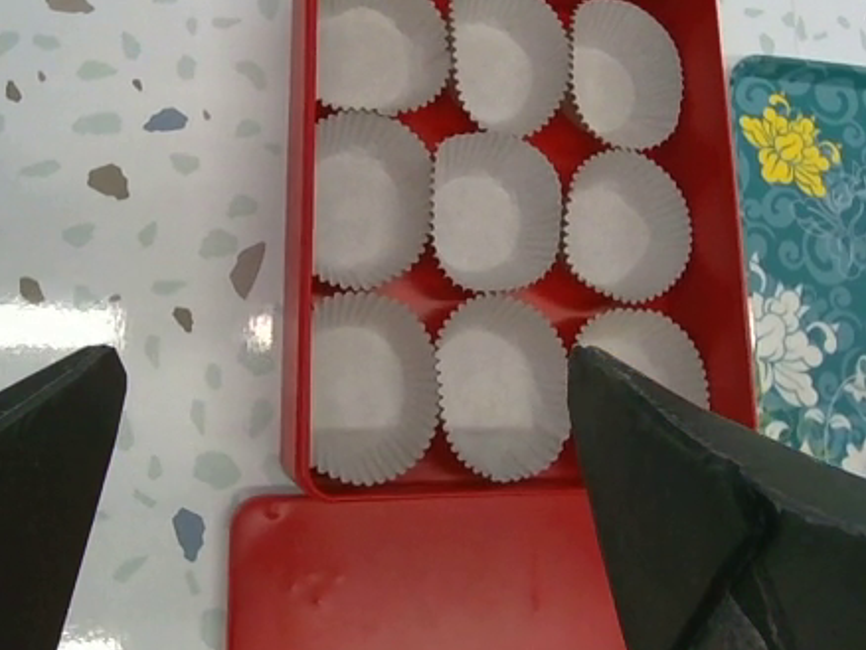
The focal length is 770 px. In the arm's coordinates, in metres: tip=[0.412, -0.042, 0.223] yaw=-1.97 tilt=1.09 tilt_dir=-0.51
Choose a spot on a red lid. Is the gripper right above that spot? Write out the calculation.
Red lid: pixel (439, 599)
Going straight down, the gripper lands at: (261, 394)
Gap right in the image: about 0.083 m
Gap up in the image: about -0.090 m
Image right, in the arm's axes = (cos(yaw), sin(yaw)) = (cos(-1.97), sin(-1.97)) = (-0.389, -0.921)
Image up, in the arm's axes = (-sin(yaw), cos(yaw)) = (0.921, -0.389)
Move = gap right * image right + gap up * image up = 0.083 * (-0.389, -0.921) + (-0.090) * (0.921, -0.389) = (-0.115, -0.041) m
Goal = tip + move = (0.412, -0.042) + (-0.115, -0.041) = (0.297, -0.083) m
Distance to move = sqrt((-0.115)^2 + (-0.041)^2) = 0.122 m
Lined up (within 0.02 m)? 0.122 >= 0.02, so no
